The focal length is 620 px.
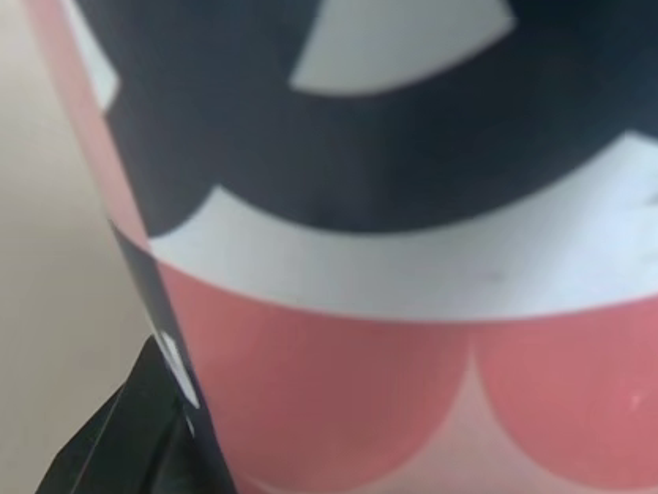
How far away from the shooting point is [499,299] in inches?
1.79

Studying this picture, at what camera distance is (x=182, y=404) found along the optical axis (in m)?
0.064

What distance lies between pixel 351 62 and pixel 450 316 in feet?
0.066

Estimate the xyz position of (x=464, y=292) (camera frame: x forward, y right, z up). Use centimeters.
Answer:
(4.5, 1.0, -0.3)

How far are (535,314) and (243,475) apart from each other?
0.105 ft

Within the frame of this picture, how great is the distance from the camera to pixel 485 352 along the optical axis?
48mm

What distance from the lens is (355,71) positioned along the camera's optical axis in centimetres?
3.9

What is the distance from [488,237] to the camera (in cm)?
4.3

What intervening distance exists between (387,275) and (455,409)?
1.4 centimetres

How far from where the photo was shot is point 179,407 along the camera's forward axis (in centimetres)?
6.4

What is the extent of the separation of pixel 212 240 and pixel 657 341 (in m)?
0.038

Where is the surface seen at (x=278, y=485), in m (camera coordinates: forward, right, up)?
(0.056, -0.005, -0.022)

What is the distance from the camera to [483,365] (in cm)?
4.9

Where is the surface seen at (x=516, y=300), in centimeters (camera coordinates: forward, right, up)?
(4.6, 1.4, -0.4)

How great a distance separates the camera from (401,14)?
0.037 meters

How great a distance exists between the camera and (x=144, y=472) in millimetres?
58
